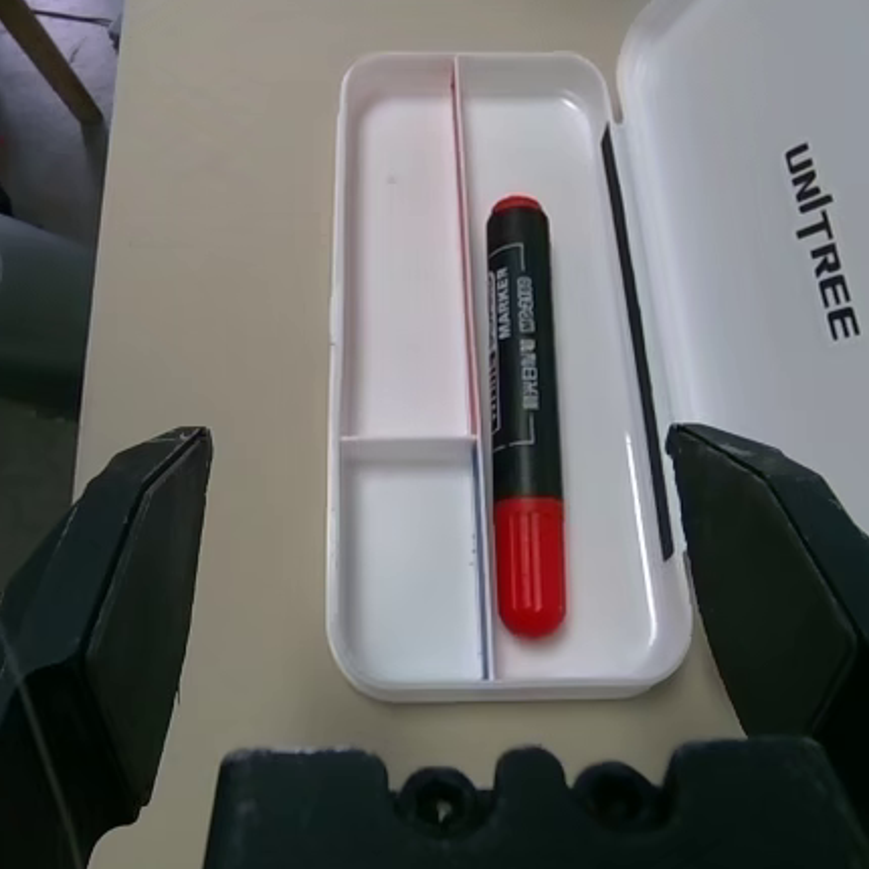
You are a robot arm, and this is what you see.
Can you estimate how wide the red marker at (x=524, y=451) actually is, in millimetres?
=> 18 millimetres.
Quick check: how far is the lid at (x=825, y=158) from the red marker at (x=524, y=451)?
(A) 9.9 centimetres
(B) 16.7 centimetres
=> A
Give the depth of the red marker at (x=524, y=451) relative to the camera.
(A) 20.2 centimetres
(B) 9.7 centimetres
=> A
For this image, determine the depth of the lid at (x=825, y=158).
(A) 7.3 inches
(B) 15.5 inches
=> A
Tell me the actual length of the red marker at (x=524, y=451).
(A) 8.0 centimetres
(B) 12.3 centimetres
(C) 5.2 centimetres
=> B
